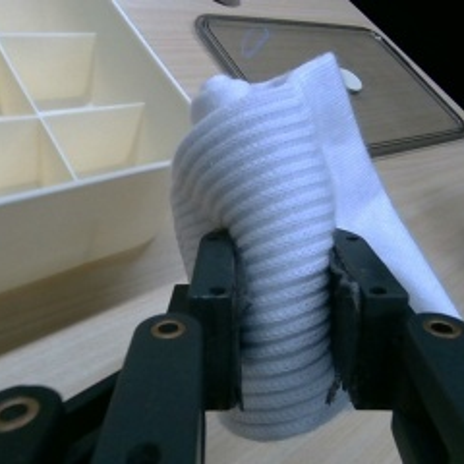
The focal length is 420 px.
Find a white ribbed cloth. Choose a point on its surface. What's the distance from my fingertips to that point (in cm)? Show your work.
Where the fingertips would meet: pixel (281, 260), depth ≈ 11.4 cm
White ribbed cloth: pixel (275, 178), depth ≈ 9.1 cm
Forward = object depth - fingertip depth = 9.1 - 11.4 = -2.3 cm
Right of the fingertips ≈ -0.3 cm
Down from the fingertips ≈ -1.9 cm
Distance = √(forward² + right² + down²) = √((-2.3)² + (-0.3)² + (-1.9)²) = 3.0 cm
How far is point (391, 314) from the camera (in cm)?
7.3
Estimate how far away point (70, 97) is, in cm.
28.0
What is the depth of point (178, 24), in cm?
40.0
